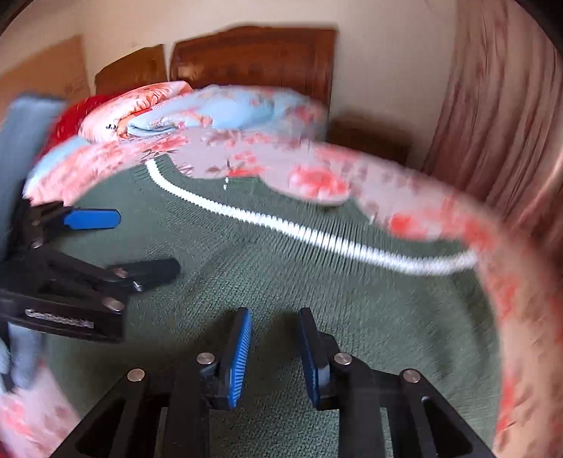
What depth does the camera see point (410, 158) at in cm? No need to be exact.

138

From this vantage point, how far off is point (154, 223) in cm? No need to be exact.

18

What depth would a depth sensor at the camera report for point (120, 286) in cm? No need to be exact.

10

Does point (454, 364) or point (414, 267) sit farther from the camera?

point (414, 267)

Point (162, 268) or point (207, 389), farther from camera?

point (162, 268)

